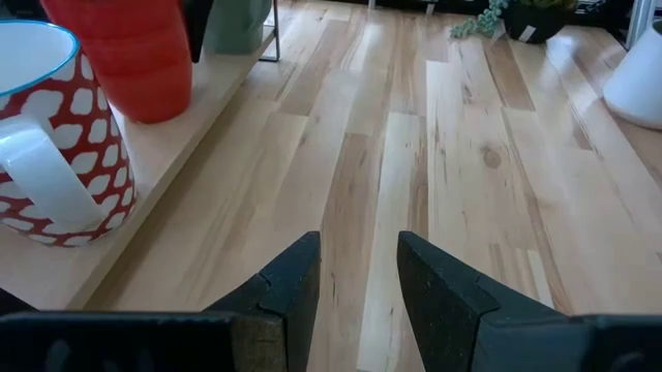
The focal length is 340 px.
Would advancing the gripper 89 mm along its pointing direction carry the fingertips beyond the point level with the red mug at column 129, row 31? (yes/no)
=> no
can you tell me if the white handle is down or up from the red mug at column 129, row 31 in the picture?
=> down
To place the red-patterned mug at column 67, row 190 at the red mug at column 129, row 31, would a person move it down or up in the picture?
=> up
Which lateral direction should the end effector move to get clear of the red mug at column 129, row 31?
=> right
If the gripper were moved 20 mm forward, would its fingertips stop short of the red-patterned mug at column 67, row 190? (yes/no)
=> yes
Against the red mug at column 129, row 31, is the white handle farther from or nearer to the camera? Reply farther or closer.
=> closer
